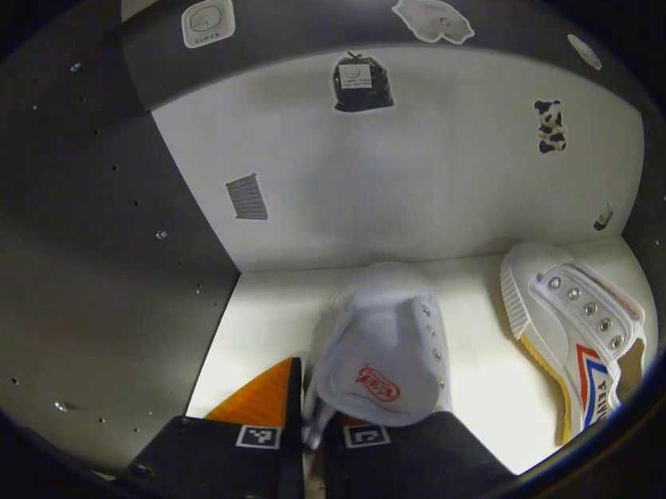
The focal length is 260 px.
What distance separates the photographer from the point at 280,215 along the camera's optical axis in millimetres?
199

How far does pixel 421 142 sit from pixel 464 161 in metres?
0.033

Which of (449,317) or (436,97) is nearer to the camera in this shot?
(436,97)

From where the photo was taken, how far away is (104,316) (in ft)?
0.305

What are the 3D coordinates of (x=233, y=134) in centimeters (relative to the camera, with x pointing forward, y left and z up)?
(14.9, 6.6, 9.0)

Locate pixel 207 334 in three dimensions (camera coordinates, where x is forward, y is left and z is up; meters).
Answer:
(0.186, 0.104, -0.084)

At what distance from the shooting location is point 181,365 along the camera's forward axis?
14.6cm

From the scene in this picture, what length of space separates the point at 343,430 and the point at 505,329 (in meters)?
0.153

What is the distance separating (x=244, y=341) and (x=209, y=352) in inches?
1.36

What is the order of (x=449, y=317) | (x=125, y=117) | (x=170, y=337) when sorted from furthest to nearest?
(x=449, y=317)
(x=170, y=337)
(x=125, y=117)

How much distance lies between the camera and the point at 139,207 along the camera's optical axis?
0.128 metres

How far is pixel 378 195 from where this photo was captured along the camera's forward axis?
17.5 centimetres

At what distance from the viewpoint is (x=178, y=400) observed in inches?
5.14

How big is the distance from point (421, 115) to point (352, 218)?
10.0 centimetres

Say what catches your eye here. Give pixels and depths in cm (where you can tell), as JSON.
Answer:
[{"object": "white shoe", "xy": [381, 349]}, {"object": "back wall", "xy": [417, 182], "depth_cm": 16.2}]

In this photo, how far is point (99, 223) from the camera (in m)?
0.095

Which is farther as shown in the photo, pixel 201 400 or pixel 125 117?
pixel 201 400

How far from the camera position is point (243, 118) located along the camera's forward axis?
13.9 centimetres
